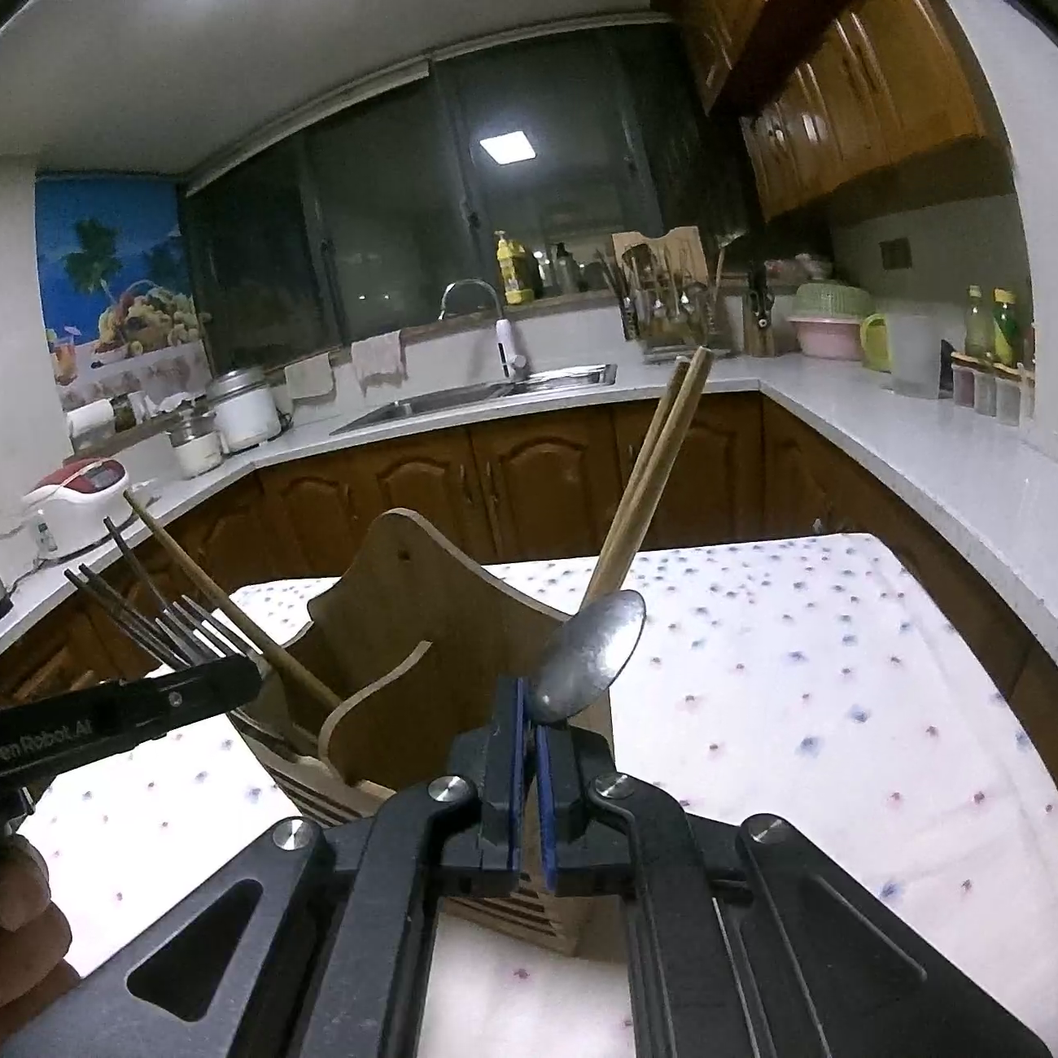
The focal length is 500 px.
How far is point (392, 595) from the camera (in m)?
0.189
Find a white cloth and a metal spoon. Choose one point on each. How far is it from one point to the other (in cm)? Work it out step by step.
White cloth: at (797, 681), depth ≈ 28.8 cm
Metal spoon: at (584, 655), depth ≈ 10.6 cm
Gap in the image plane ≈ 17.8 cm
Depth gap = 28.8 - 10.6 = 18.2 cm
Total distance = √(gap in the image plane² + depth gap²) = √(17.8² + 18.2²) = 25.5 cm
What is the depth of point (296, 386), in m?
1.753
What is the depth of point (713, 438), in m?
1.075
